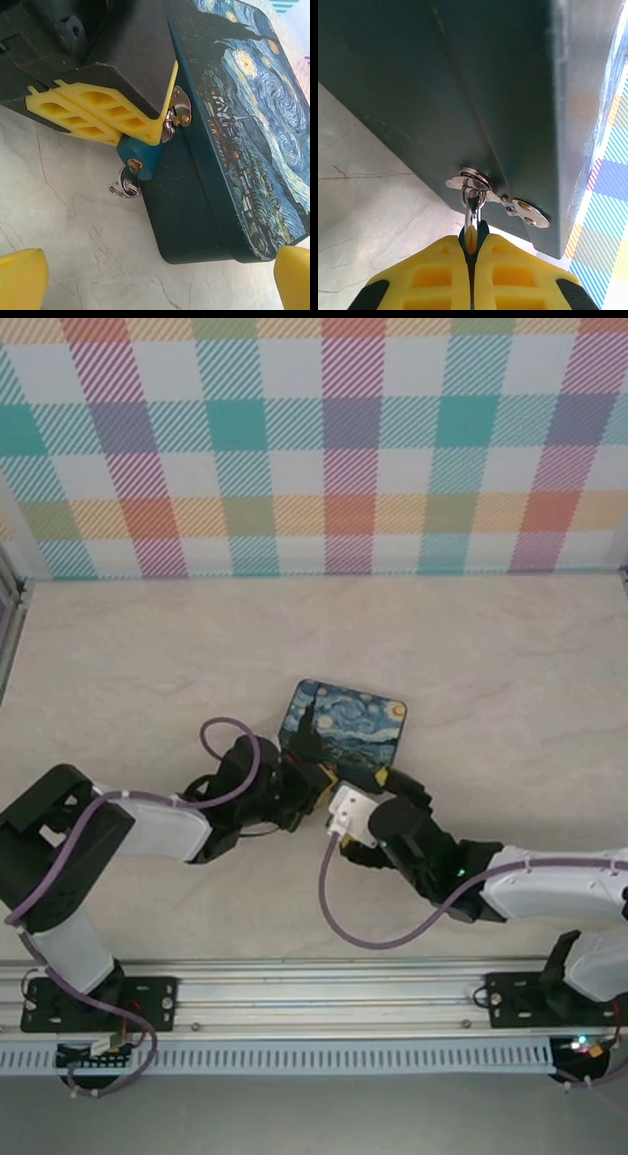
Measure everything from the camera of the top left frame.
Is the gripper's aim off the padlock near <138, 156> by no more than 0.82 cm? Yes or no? No
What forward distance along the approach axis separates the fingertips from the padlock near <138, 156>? 4.8 cm
